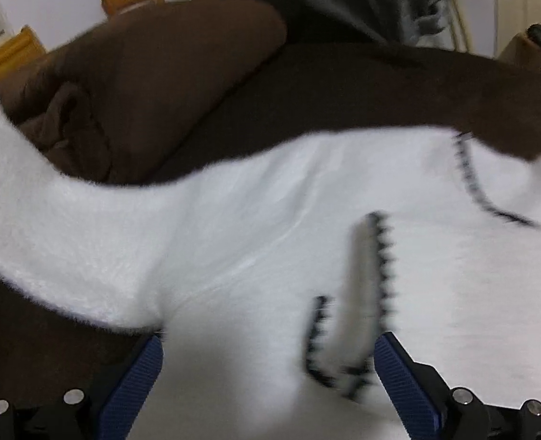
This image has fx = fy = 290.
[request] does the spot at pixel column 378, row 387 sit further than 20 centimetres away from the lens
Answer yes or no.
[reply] No.
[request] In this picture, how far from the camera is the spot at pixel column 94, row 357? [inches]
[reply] 6.7 inches.
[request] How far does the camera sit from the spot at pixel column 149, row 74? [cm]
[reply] 24.9 centimetres.
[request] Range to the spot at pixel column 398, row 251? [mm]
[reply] 162 millimetres.
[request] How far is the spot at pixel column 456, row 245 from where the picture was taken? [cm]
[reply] 15.4 centimetres.
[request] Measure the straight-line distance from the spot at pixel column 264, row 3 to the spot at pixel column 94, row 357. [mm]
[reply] 549 millimetres.
